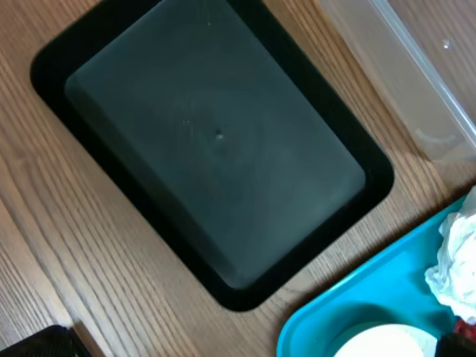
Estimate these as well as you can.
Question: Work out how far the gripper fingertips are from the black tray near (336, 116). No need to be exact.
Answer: 30 cm.

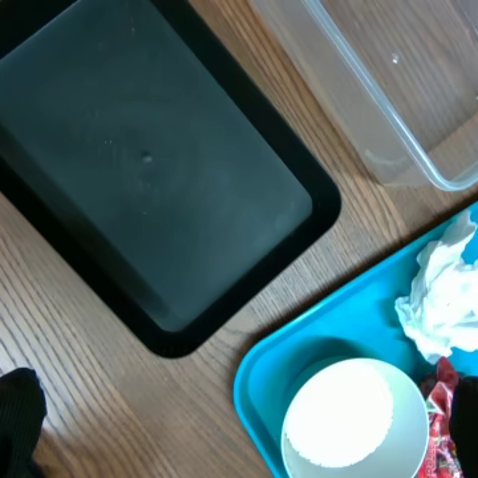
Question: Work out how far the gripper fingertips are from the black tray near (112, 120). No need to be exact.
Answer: 30 cm.

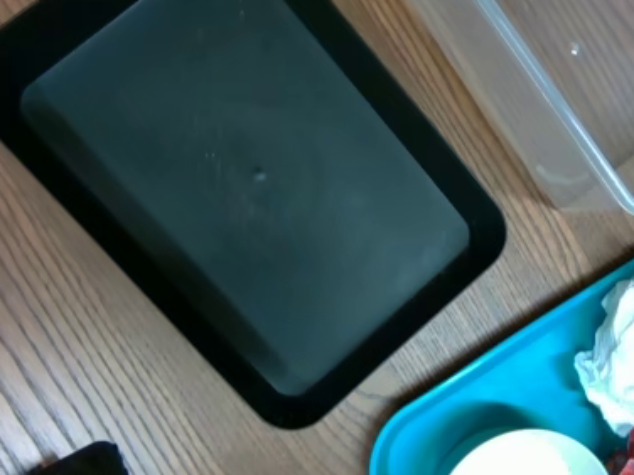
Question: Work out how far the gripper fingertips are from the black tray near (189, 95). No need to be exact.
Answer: 31 cm.

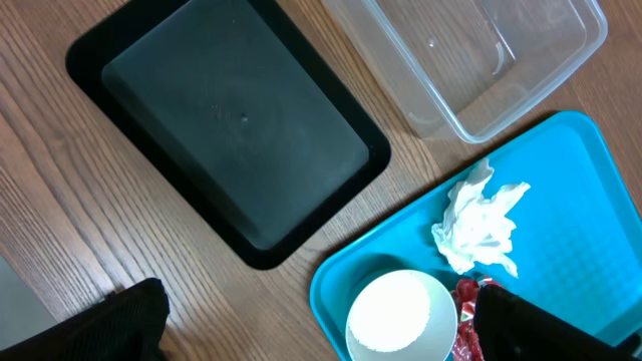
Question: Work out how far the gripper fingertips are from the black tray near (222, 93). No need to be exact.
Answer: 29 cm.

